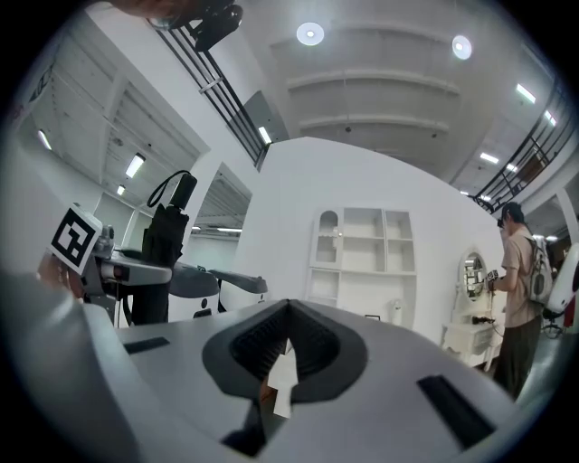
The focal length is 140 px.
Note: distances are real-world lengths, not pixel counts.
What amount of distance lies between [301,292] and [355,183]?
150.8cm

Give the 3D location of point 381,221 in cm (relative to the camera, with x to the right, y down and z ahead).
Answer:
(89.2, -11.5, 121.5)

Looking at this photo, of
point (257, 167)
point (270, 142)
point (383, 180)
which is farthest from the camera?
point (270, 142)

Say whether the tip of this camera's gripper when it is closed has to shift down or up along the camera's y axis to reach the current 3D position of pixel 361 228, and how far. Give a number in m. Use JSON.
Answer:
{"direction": "up", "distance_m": 0.101}

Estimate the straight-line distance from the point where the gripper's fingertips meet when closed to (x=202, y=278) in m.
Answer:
0.71

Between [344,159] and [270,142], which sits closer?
[344,159]

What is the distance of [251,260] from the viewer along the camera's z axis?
5.560 ft

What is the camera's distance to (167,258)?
0.18m

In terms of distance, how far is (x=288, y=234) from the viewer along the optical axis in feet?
5.44

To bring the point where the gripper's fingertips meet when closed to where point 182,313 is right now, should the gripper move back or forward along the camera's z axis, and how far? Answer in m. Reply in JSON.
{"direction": "forward", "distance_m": 0.359}

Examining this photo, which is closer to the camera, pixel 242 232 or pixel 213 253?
pixel 242 232

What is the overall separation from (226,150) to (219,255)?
3.60m

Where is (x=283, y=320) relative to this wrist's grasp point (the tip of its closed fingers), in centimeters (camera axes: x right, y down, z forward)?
(0.0, 1.7, -1.0)

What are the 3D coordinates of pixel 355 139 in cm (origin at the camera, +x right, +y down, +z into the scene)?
(222.1, -323.2, 392.8)

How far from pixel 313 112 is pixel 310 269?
521.5 centimetres

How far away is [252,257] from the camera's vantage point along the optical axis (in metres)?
1.71

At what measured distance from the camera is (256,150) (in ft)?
8.01

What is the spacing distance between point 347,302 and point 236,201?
8.742 ft

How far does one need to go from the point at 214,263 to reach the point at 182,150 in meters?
3.58

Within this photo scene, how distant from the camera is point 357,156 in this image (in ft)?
5.94

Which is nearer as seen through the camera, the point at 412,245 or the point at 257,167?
the point at 412,245

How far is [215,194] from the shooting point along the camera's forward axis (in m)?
2.62

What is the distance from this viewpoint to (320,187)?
1.77 meters

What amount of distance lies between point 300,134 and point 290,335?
5671mm

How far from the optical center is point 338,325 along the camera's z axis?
0.07m

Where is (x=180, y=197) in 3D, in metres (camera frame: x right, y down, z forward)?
(-0.199, -0.063, 0.199)

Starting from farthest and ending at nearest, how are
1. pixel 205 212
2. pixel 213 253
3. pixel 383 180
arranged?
pixel 213 253 → pixel 205 212 → pixel 383 180
